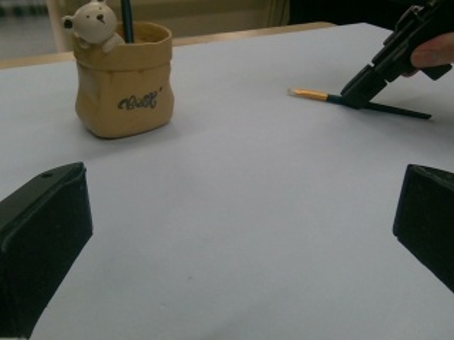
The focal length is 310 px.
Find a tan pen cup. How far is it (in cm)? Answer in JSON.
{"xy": [125, 97], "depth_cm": 23.7}
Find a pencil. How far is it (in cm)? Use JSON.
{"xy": [312, 95], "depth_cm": 34.6}
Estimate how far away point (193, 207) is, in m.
0.206
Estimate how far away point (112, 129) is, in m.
0.250
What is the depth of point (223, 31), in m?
1.819
